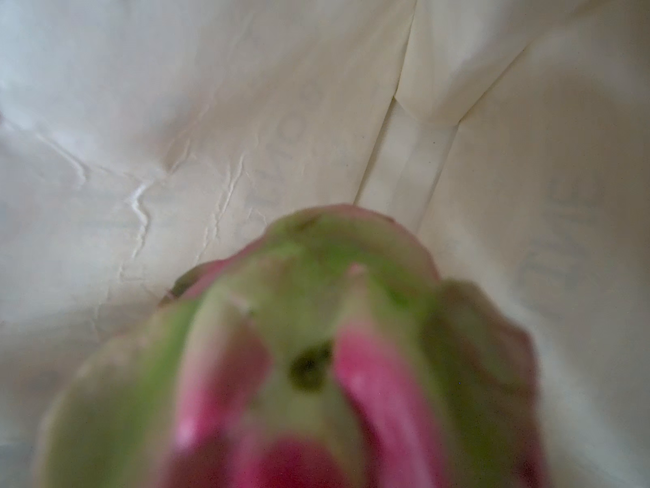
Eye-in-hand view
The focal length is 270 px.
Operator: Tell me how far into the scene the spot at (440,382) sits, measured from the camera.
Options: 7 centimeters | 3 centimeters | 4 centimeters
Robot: 7 centimeters
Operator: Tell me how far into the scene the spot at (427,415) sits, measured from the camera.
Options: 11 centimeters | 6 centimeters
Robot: 6 centimeters
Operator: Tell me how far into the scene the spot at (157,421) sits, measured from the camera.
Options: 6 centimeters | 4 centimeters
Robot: 6 centimeters
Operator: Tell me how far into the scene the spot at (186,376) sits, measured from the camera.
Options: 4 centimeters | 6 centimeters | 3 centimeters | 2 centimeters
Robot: 6 centimeters
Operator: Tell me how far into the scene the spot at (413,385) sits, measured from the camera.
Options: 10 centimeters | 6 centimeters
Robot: 6 centimeters
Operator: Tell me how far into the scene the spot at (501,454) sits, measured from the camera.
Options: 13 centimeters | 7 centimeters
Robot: 7 centimeters
